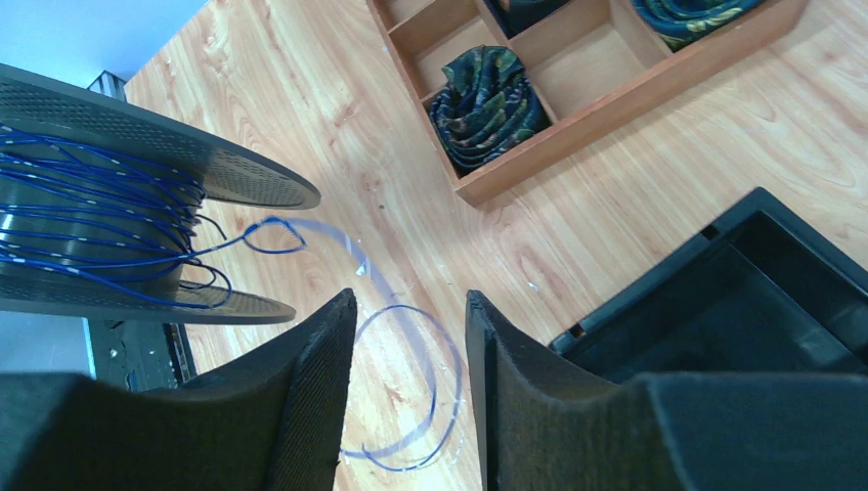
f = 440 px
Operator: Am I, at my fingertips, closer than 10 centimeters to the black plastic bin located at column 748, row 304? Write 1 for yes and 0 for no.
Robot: 0
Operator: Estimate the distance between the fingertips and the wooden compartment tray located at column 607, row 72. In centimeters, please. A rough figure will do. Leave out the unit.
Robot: 30
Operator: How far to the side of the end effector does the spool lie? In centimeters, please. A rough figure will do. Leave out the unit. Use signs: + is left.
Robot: +13
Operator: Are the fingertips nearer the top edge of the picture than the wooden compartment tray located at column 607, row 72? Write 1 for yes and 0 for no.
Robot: 0
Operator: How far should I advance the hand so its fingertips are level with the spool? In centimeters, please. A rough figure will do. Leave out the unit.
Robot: 5
